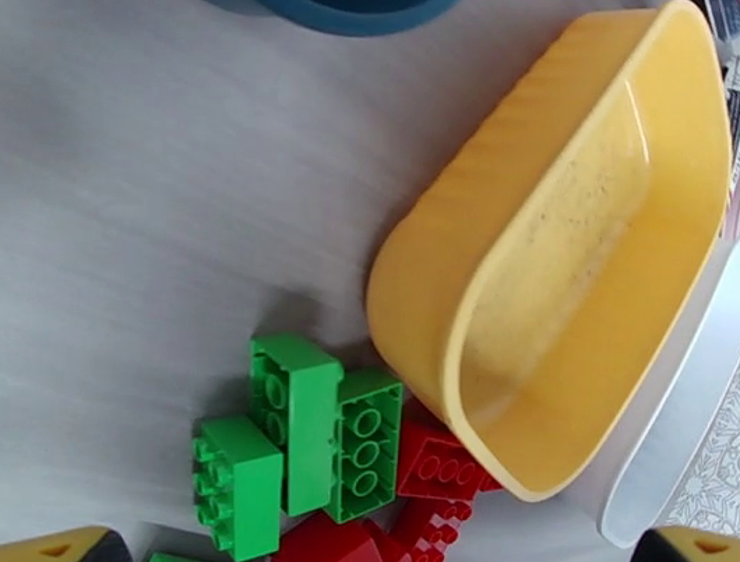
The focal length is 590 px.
Prompt: Which of the point at 677,247 and the point at 314,78 is at the front, depth-wise?
Response: The point at 314,78

Prompt: From this vantage point, how far off is the point at 243,57? Round it.
Response: Roughly 0.18 metres

Prompt: Range to the green bricks at 298,441? Round it.
Response: Roughly 0.20 metres

Prompt: What's the camera depth reading for the point at 511,9? Round it.
Response: Roughly 0.25 metres

Prompt: Between the point at 204,177 and the point at 370,484, which is at greater depth?
Response: The point at 370,484

